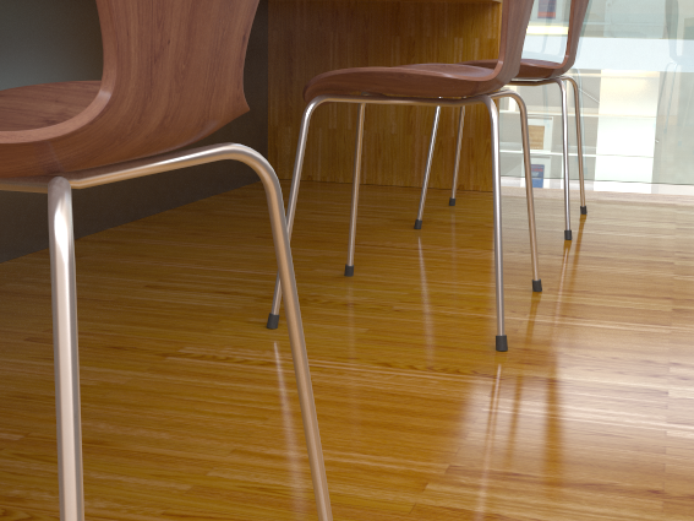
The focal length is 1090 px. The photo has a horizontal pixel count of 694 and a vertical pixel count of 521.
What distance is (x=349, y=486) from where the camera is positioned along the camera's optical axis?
3.61 feet

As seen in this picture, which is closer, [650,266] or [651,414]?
[651,414]

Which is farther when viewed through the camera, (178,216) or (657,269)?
(178,216)

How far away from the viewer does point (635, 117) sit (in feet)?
10.7

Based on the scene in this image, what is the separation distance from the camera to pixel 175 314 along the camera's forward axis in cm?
177

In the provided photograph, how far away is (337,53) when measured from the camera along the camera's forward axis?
3.33 meters

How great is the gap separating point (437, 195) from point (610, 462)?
2.05 metres

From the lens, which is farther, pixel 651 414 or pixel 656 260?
pixel 656 260

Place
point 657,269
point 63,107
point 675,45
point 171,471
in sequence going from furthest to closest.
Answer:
point 675,45, point 657,269, point 171,471, point 63,107

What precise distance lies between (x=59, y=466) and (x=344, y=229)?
203 centimetres

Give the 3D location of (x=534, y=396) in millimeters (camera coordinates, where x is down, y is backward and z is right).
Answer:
(175, -1385, 241)

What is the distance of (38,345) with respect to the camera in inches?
62.4

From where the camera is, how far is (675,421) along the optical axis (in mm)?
1300

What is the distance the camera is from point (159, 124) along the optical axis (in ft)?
2.19

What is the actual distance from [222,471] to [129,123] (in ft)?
1.93

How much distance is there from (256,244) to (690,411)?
4.04 ft

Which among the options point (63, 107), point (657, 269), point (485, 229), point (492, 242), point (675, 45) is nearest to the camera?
point (63, 107)

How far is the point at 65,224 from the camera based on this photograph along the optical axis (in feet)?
1.85

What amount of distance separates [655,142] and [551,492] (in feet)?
7.76

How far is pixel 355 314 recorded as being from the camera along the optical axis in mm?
1787

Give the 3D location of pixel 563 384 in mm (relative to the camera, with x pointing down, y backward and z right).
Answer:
(165, -1437, 289)

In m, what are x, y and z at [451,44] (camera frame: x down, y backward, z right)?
(-0.64, -3.22, 0.31)

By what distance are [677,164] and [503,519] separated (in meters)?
2.45
